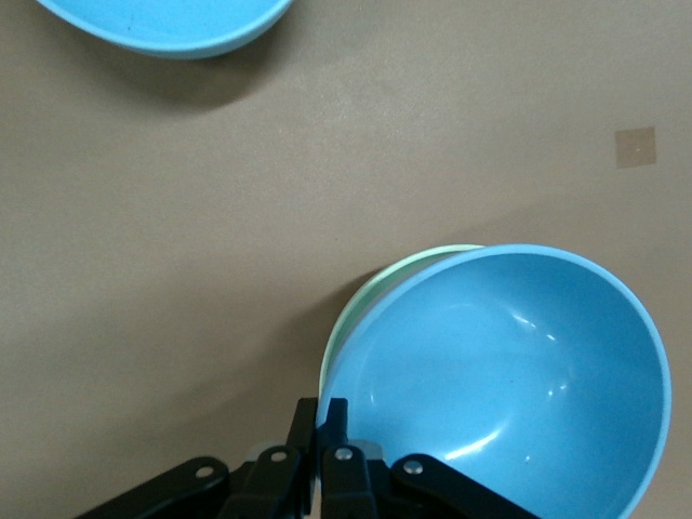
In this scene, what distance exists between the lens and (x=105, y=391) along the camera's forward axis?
8.97 inches

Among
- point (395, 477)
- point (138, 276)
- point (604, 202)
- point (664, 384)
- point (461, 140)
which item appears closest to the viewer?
point (395, 477)

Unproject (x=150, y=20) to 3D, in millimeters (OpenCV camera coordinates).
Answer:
(-97, -119, 203)

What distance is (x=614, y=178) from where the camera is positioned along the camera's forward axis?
26.9 centimetres

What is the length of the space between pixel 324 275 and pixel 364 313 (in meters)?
0.100

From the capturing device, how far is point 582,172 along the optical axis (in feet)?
0.868

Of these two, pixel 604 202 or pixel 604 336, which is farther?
pixel 604 202

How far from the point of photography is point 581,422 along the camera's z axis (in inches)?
6.60

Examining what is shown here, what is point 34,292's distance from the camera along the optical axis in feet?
0.710

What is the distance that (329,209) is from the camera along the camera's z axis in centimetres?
23.9

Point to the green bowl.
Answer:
[367,297]

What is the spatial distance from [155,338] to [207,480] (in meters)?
0.143

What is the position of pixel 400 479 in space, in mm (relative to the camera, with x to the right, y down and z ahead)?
(13, 55, 106)

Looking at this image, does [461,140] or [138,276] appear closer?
[138,276]

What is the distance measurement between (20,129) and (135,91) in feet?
0.193

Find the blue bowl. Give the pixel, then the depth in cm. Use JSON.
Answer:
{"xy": [508, 378], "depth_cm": 18.3}

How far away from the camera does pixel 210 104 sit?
0.222 meters

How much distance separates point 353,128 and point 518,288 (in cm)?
12.8

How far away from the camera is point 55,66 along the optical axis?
20.8 cm
